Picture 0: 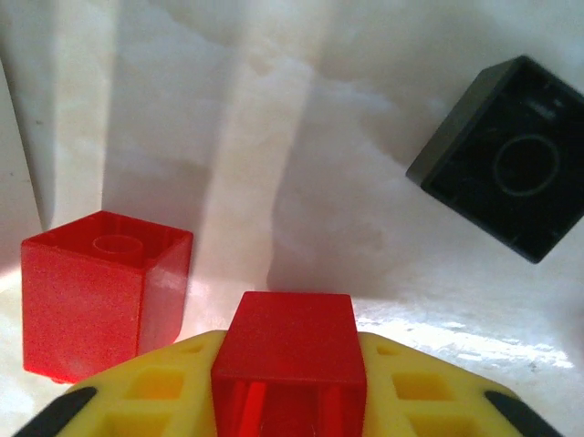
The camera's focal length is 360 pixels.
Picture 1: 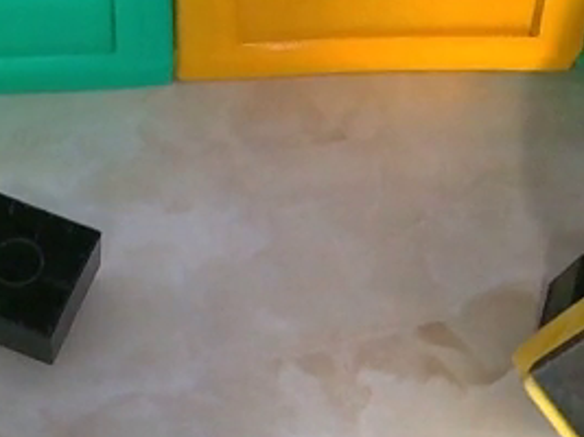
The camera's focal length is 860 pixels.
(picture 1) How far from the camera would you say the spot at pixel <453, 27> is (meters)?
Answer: 0.254 m
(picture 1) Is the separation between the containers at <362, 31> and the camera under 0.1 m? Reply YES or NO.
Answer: NO
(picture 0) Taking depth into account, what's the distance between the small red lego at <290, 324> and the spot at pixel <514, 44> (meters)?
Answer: 0.089 m
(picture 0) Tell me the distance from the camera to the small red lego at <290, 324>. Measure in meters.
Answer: 0.088 m
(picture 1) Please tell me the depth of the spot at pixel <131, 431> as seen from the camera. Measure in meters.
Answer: 0.214 m
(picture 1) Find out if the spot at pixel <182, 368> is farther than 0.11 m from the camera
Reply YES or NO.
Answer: YES
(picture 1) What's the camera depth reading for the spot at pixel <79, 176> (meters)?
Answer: 0.248 m
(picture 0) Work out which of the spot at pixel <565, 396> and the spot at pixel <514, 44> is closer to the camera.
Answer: the spot at pixel <514, 44>
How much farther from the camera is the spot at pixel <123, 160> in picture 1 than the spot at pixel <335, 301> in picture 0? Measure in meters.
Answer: 0.155 m
